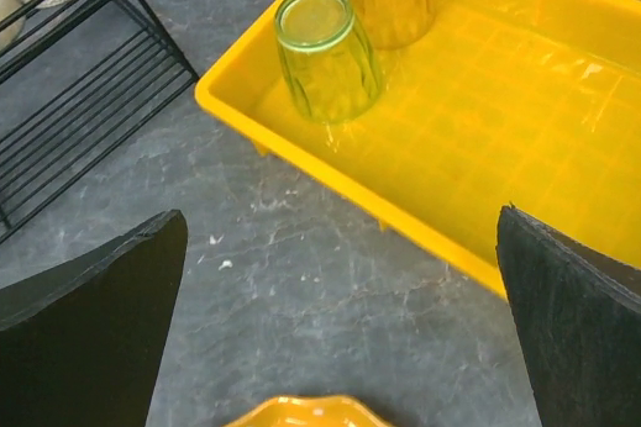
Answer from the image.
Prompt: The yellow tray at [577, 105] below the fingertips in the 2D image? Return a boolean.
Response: false

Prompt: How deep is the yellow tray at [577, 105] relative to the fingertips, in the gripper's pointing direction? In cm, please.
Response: 22.2cm

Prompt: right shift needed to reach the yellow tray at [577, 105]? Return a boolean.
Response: true

